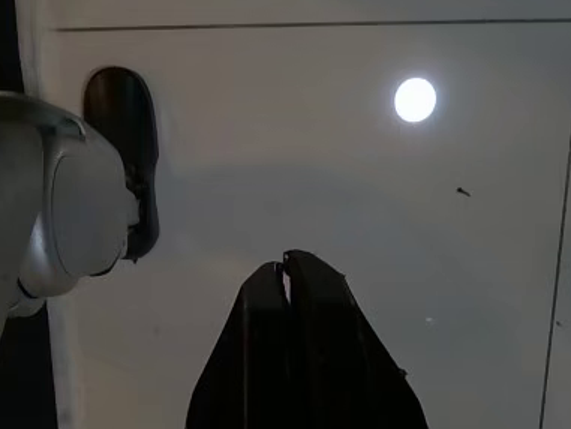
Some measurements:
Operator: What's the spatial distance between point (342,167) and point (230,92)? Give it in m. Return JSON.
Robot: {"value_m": 0.143}
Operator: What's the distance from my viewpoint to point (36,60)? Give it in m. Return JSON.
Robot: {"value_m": 0.579}
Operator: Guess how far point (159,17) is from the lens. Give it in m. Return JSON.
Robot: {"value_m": 0.584}
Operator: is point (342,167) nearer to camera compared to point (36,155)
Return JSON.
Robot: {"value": false}
